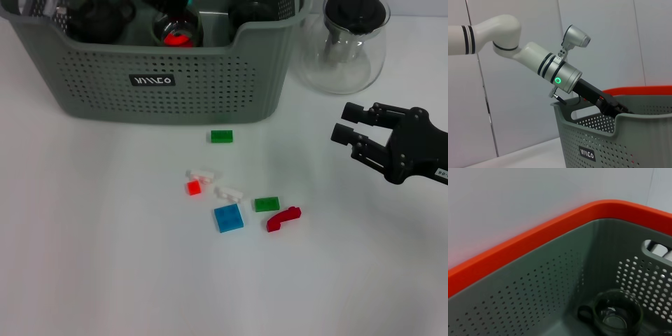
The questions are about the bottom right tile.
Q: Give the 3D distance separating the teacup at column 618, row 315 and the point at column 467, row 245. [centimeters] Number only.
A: 26.8
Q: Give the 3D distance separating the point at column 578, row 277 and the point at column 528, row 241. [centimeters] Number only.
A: 13.5
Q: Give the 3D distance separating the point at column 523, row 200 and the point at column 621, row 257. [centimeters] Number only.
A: 17.7
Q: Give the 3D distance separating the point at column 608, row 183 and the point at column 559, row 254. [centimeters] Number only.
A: 12.8
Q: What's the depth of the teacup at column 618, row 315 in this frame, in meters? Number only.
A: 0.364
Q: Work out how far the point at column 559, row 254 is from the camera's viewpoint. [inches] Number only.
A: 11.5
